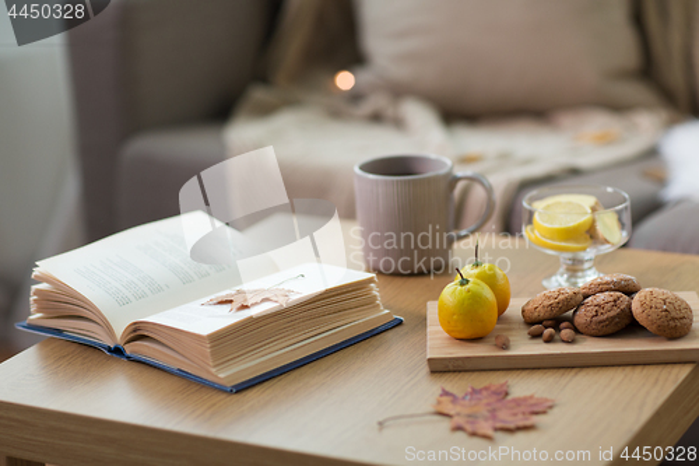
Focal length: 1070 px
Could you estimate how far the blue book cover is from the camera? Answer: 77.0 centimeters
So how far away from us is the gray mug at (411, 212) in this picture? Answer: 93.7 centimeters
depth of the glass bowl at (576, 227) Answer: 88.5 centimeters
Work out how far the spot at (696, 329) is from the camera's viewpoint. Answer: 78.5 centimeters
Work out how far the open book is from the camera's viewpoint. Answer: 80.7 centimeters
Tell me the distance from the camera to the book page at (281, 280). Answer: 85.5 centimeters
